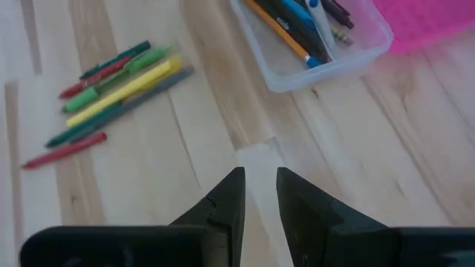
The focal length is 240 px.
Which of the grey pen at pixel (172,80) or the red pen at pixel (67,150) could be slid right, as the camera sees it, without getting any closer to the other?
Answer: the grey pen
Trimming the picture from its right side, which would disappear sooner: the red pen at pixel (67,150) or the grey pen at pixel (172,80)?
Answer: the grey pen
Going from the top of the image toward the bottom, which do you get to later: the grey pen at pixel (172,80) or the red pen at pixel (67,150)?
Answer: the red pen
